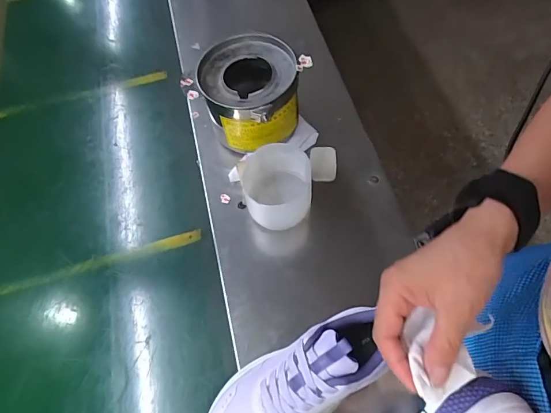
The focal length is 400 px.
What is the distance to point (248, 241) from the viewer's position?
560 millimetres

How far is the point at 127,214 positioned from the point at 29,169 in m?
0.188

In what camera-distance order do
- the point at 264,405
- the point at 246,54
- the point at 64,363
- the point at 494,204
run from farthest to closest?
the point at 246,54, the point at 64,363, the point at 264,405, the point at 494,204

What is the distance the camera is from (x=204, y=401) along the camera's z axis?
490 mm

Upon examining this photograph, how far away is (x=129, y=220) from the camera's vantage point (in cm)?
62.0

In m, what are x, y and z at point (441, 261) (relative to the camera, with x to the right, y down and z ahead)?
(0.112, 0.037, 0.269)

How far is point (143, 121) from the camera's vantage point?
700 millimetres

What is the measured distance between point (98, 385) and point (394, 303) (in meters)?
0.414

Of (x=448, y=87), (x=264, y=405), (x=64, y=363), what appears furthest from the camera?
(x=448, y=87)

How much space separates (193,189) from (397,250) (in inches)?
12.38

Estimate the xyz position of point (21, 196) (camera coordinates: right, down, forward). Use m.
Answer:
(-0.409, -0.015, 0.640)

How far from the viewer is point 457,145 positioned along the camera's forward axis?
1488 mm

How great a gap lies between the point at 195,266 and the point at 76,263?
186 millimetres

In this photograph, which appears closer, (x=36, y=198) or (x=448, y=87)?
(x=36, y=198)

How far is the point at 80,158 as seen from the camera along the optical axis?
0.672 metres

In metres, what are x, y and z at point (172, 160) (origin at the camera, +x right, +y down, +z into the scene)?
(-0.170, -0.076, 0.655)

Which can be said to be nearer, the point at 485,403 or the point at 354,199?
the point at 485,403

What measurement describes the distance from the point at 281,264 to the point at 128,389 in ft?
0.818

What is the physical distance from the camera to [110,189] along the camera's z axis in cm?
64.4

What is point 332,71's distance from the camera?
0.684 m

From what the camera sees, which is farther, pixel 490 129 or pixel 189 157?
pixel 490 129

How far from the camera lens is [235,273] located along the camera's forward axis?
53.3 centimetres

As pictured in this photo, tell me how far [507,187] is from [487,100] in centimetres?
158.5
